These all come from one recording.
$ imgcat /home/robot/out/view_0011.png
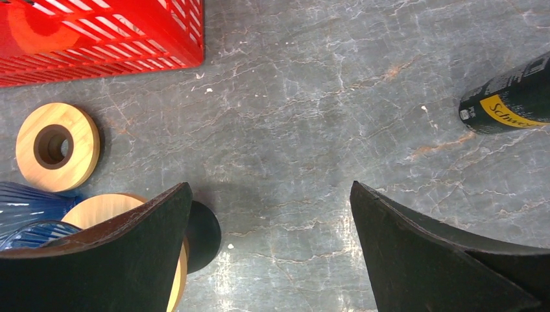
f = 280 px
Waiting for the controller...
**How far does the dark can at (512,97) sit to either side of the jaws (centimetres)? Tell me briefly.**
Maybe 20.3 centimetres right.

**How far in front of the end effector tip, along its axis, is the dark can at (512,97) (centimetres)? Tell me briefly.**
Estimated 10.2 centimetres.

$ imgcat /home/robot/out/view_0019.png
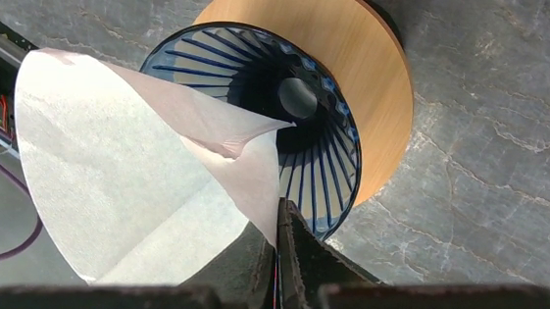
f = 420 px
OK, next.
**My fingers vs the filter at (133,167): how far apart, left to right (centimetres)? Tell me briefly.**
Should be 5.0 centimetres left.

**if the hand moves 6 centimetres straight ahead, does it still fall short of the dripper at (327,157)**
no

